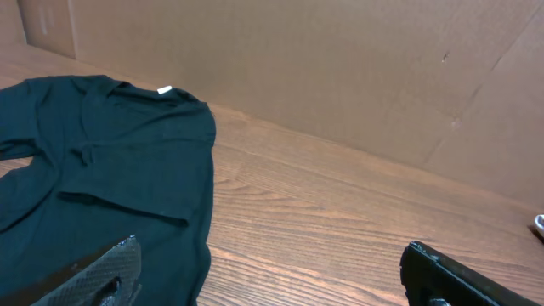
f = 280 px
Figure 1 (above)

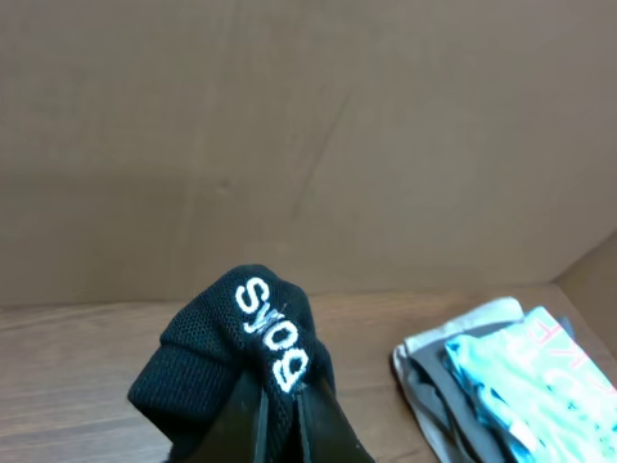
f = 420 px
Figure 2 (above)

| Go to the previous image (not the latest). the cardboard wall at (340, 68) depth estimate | 55 centimeters |
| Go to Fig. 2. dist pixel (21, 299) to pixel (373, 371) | 50 centimeters |
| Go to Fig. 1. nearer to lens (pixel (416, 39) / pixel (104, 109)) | Pixel (104, 109) |
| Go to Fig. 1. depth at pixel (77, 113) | 41 centimeters |
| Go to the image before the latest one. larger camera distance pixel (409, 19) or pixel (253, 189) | Pixel (409, 19) |
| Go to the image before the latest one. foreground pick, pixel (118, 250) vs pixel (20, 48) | Pixel (118, 250) |
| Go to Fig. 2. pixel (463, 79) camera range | 42 centimeters |
